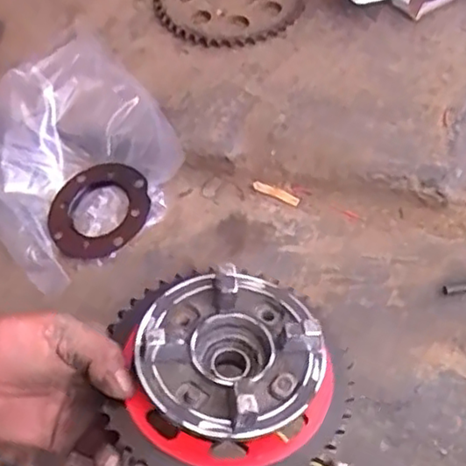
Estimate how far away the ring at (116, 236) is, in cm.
60.1
